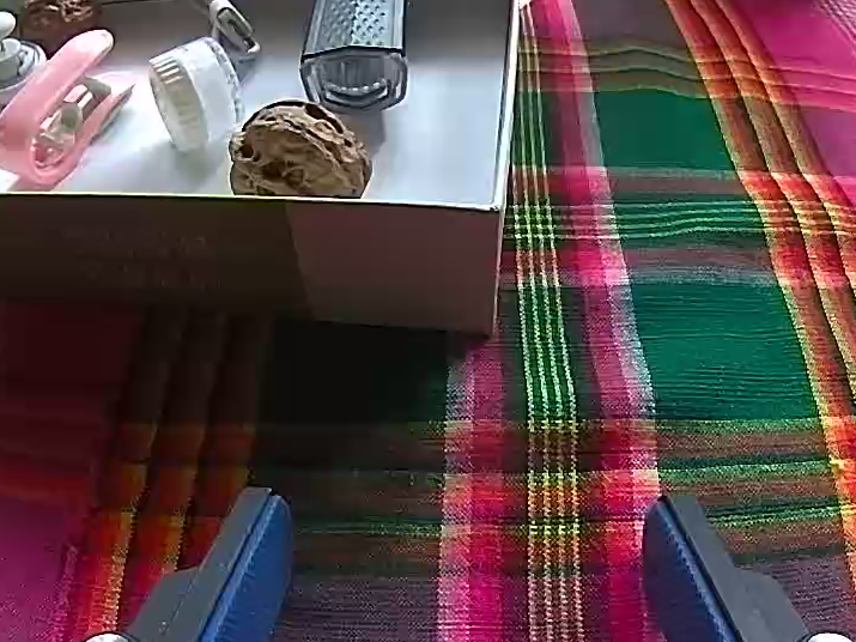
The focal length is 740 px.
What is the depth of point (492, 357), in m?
0.146
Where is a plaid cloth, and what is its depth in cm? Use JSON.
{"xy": [841, 272], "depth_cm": 16.2}
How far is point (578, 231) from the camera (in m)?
0.169
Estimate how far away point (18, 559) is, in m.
0.117
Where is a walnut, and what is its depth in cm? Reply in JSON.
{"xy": [296, 147], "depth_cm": 14.8}
